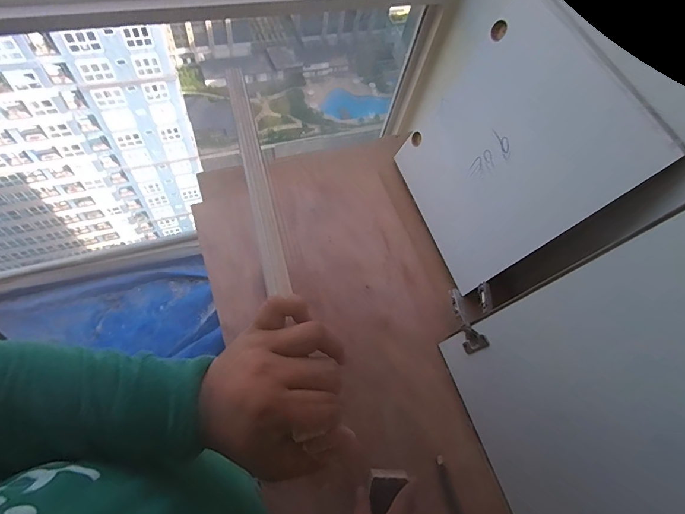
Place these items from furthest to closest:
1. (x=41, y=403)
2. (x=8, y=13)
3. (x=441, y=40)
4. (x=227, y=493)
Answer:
(x=441, y=40)
(x=8, y=13)
(x=227, y=493)
(x=41, y=403)

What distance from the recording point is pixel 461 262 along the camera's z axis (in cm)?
85.8

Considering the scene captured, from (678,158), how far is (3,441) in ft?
2.506

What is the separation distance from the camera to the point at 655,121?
0.559 m

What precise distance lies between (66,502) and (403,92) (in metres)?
1.204

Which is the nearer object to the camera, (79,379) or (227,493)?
(79,379)

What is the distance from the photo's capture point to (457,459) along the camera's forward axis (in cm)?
72.1

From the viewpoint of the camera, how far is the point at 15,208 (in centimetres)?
114.5

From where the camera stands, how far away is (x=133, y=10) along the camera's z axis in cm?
73.5

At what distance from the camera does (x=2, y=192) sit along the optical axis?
1.025 meters

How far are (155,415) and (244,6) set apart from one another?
82.1 centimetres

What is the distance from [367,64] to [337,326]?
31.40 inches

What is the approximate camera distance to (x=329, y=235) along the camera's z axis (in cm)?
90.7

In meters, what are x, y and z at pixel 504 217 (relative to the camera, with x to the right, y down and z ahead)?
(0.315, -0.077, 0.765)

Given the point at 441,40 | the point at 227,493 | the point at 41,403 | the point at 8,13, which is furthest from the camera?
the point at 441,40

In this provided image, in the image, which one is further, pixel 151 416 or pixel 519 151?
pixel 519 151

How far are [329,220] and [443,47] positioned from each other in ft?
1.854

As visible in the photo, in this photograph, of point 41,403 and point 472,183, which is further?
point 472,183

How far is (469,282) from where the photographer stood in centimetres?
83.7

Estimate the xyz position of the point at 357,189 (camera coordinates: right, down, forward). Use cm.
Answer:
(3.5, -16.3, 93.6)

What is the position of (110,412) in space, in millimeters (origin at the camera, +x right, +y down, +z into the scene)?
(-159, 107, 270)

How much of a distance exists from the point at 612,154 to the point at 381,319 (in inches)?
19.56

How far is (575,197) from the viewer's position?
64.7 cm
